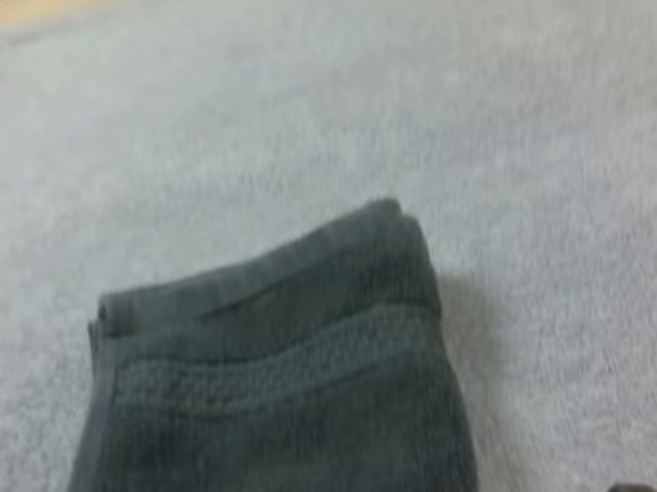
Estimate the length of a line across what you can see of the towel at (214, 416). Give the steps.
Real size ≈ 12.0 cm
Opposite edges: (80, 443), (451, 369)
Size in pixels = √((451 − 80)² + (443 − 369)²) = 378 px
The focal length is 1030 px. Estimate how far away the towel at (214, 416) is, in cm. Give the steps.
Distance from the camera = focal length × real size ÷ size in pixels = 1030 × 12.0 ÷ 378 = 32.7 cm
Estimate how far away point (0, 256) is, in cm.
45.8
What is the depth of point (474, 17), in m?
0.464
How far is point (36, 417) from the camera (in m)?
0.392
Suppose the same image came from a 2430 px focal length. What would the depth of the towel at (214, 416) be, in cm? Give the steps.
Distance from the camera = focal length × real size ÷ size in pixels = 2430 × 12.0 ÷ 378 = 77.1 cm
